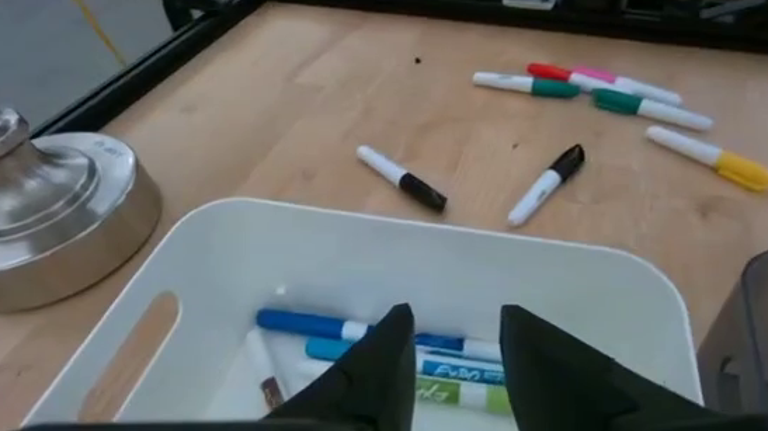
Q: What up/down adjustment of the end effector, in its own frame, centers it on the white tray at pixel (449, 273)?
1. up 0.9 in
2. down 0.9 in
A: 2.
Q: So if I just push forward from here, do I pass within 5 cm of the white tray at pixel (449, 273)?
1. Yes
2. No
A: 1.
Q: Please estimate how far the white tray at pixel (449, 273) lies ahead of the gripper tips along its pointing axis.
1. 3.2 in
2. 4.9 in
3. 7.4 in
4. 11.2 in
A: 1.
